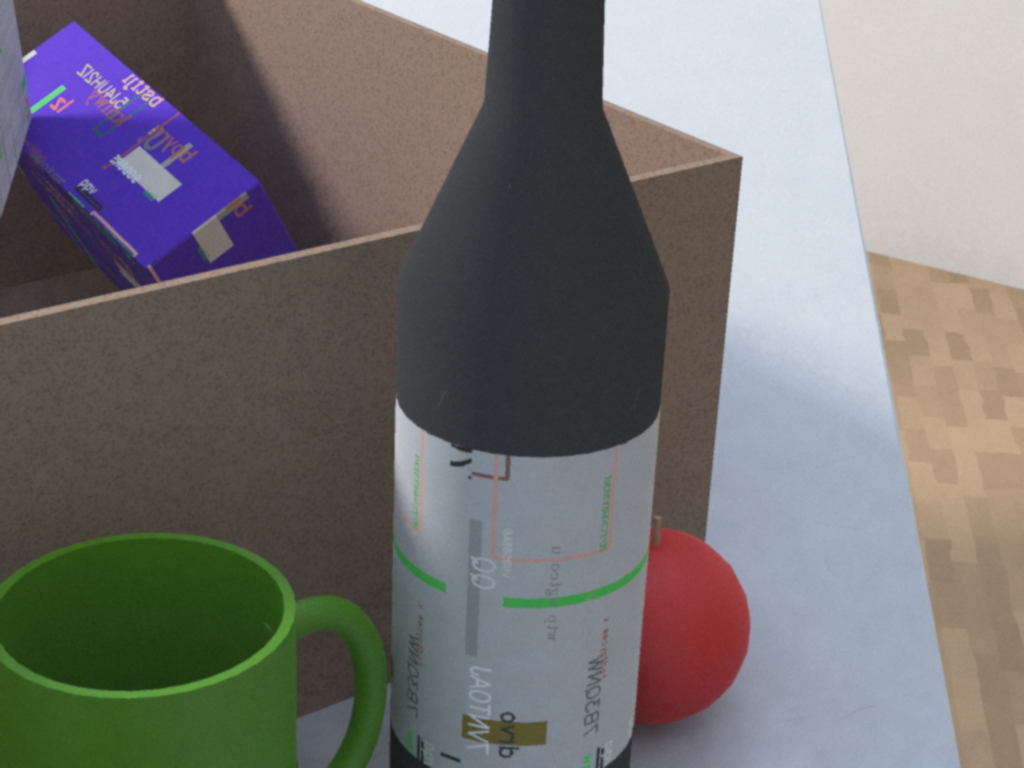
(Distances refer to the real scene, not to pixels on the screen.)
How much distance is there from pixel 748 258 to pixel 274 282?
0.524 m

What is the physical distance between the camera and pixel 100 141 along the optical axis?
844 millimetres

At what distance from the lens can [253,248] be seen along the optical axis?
816mm

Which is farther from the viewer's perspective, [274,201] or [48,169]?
[274,201]

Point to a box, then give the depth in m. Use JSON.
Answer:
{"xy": [136, 172], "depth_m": 0.824}

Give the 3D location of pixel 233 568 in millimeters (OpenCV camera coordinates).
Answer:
(-79, 52, 551)

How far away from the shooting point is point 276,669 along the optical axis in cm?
50.8

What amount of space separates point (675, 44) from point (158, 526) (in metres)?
0.944

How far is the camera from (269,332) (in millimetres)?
599

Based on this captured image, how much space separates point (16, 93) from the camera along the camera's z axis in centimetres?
82.8

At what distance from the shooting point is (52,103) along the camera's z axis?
2.853ft

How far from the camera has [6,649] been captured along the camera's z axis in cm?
52.9

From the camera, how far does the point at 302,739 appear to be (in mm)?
657

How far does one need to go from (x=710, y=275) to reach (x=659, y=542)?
11.2cm

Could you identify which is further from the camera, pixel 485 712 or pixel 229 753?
pixel 485 712

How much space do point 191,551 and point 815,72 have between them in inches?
37.54

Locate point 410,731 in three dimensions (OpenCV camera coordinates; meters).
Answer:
(-0.030, 0.104, 0.583)

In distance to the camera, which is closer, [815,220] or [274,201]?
[274,201]
